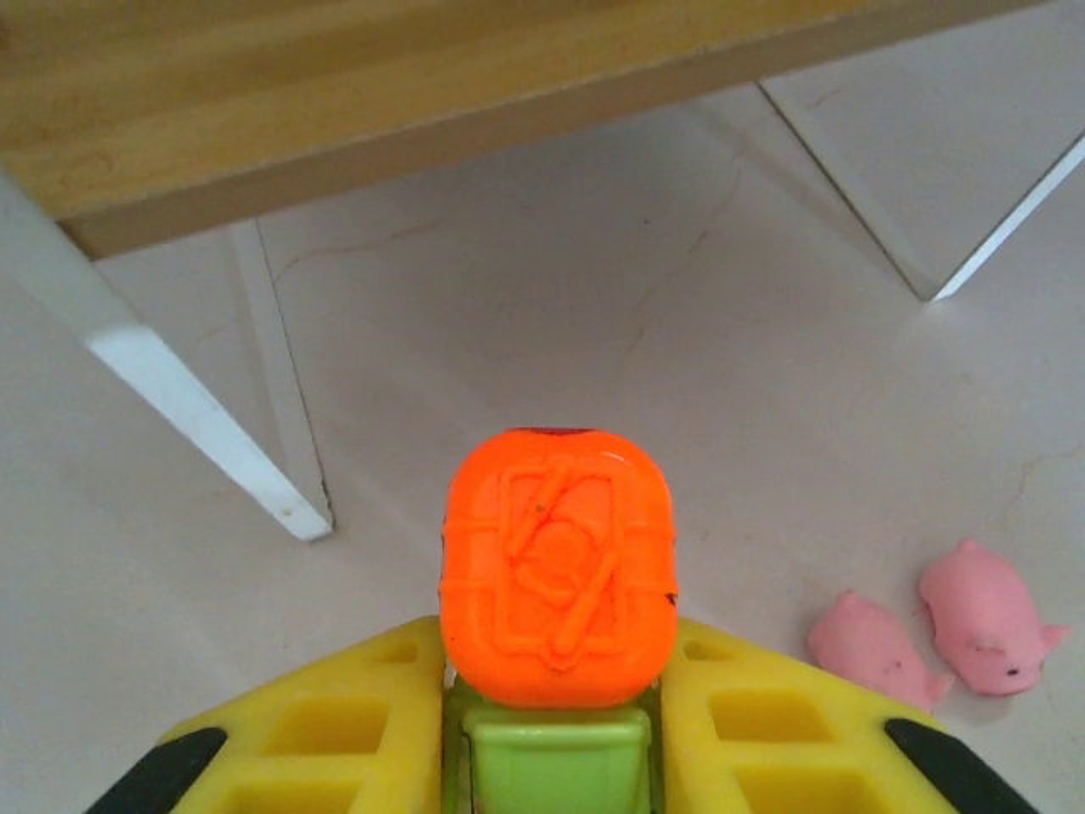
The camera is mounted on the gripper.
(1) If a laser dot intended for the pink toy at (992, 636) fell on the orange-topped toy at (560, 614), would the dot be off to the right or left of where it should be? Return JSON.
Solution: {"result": "left"}
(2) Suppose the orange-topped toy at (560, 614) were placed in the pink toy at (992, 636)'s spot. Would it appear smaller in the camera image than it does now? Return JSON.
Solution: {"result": "yes"}
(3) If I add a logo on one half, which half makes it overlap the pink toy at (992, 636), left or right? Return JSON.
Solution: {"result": "right"}
